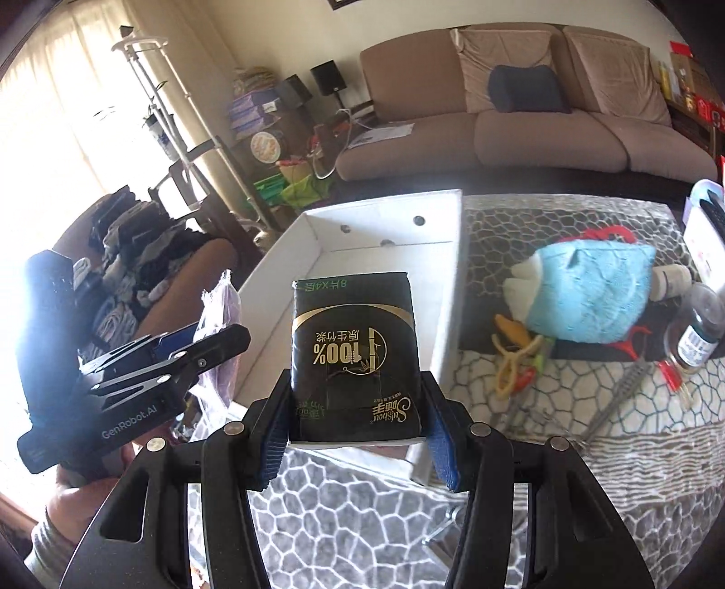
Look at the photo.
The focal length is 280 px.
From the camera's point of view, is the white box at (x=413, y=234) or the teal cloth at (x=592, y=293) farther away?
My answer is the white box.
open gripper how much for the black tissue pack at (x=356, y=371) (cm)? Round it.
I'd estimate 5 cm.
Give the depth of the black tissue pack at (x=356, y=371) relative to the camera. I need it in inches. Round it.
Depth: 4 in.
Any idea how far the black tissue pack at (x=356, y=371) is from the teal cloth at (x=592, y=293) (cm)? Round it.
Close to 29 cm.
